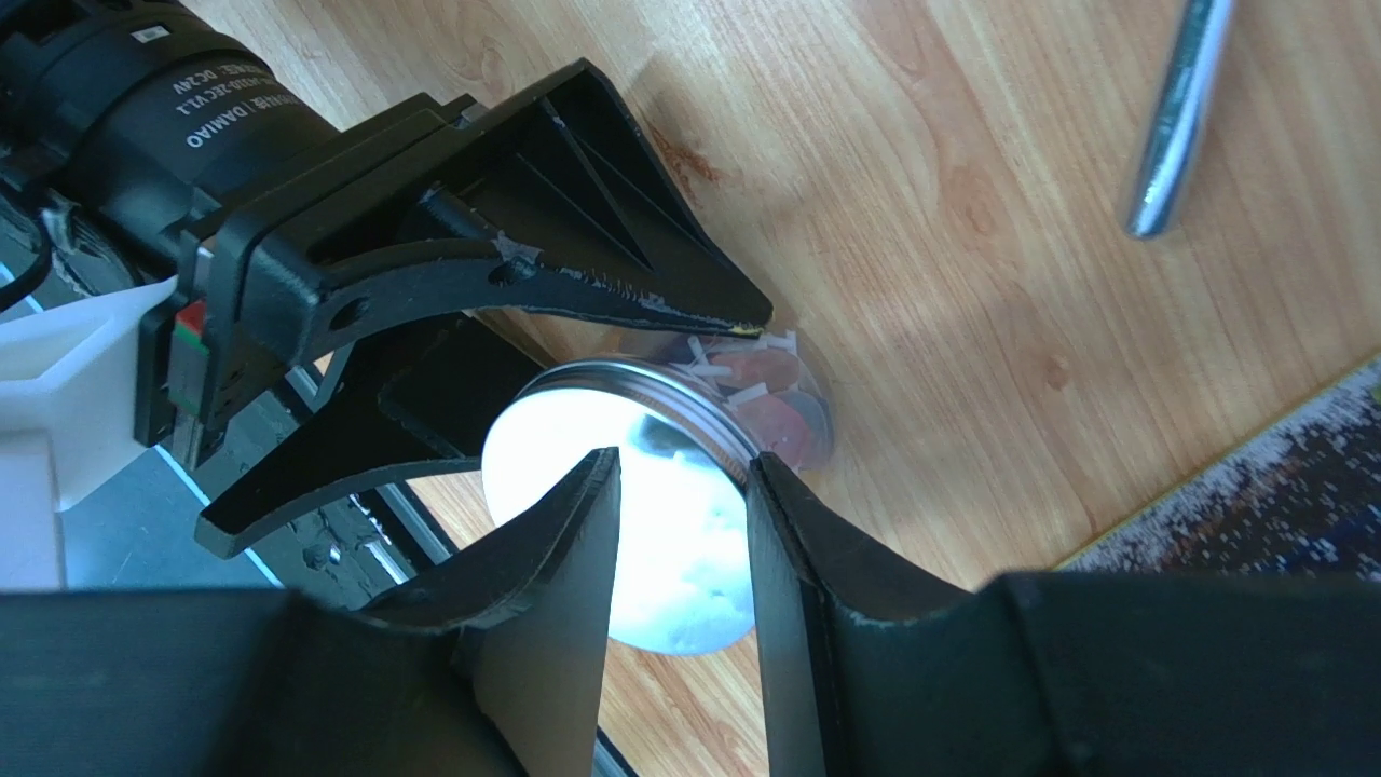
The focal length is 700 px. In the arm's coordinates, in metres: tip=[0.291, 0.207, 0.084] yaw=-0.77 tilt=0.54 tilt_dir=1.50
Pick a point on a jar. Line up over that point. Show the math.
Jar: pixel (795, 413)
Spot straight below the gripper: (688, 452)
Error right in the picture: about 0.015 m
Error up in the picture: about -0.009 m (as if seen from straight overhead; perspective puts the point's pixel above the landing spot)
Picture right, in the arm's axes = (cos(yaw), sin(yaw)) = (cos(-0.77), sin(-0.77)) = (0.718, -0.696)
Picture up, in the arm's axes = (-sin(yaw), cos(yaw)) = (0.696, 0.718)
Move = error right * picture right + error up * picture up = 0.015 * (0.718, -0.696) + (-0.009) * (0.696, 0.718) = (0.005, -0.017) m
New position = tip + move = (0.291, 0.207) + (0.005, -0.017) = (0.296, 0.190) m
Distance to move = sqrt(0.005^2 + (-0.017)^2) = 0.018 m
Lined up already (within 0.02 m)? 0.018 < 0.02, so yes
